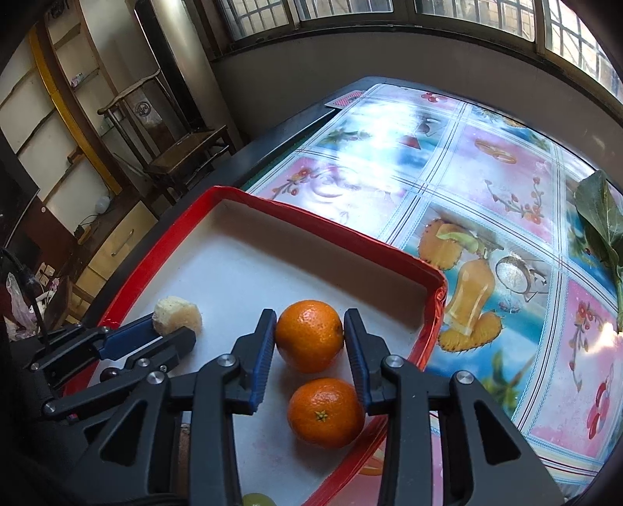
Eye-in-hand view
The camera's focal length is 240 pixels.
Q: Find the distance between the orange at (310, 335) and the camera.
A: As far as I can tell, the orange at (310, 335) is 0.102 m from the camera.
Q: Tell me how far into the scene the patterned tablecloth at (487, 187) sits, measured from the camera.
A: Relative to the camera, the patterned tablecloth at (487, 187) sits at a depth of 0.165 m.
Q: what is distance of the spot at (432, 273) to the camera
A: The camera sees the spot at (432, 273) at a depth of 0.109 m.
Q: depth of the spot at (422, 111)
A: The distance between the lens and the spot at (422, 111) is 0.237 m.
